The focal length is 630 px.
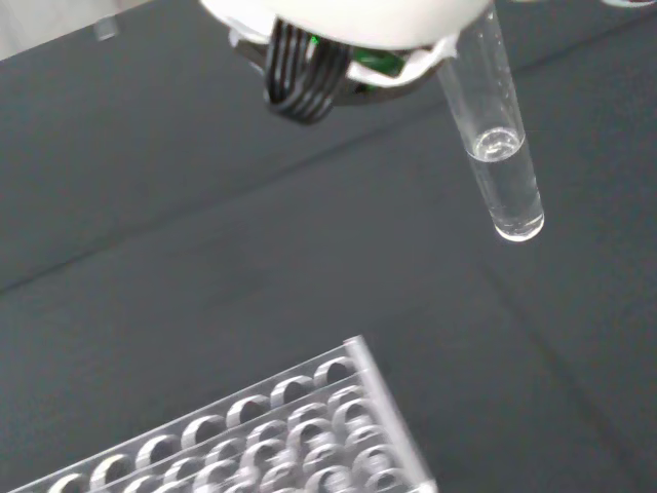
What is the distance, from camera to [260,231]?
1.545ft

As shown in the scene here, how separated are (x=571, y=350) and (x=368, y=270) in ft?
0.453

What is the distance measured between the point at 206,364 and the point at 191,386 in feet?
0.056

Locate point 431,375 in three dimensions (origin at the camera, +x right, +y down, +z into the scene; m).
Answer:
(0.060, 0.077, 0.378)

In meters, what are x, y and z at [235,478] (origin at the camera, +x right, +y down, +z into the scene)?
(-0.054, 0.131, 0.359)

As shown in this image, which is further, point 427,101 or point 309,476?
point 427,101

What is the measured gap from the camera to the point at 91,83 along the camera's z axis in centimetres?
62.4

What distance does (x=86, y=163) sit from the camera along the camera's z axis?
1.815 feet

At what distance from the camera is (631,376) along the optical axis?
1.169 feet

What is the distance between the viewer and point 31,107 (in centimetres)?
61.8

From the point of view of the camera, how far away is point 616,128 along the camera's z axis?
0.467 metres

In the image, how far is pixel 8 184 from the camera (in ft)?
1.822

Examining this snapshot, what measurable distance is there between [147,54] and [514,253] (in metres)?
0.425

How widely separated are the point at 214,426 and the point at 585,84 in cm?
38.1

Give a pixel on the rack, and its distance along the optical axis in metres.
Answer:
(269, 429), 0.373 metres

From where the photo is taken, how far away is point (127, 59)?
2.096ft

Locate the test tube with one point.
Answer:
(500, 165)

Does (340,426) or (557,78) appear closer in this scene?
(340,426)

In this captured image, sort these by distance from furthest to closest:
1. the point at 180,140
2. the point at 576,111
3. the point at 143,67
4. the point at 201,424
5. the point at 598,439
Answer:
the point at 143,67, the point at 180,140, the point at 576,111, the point at 201,424, the point at 598,439
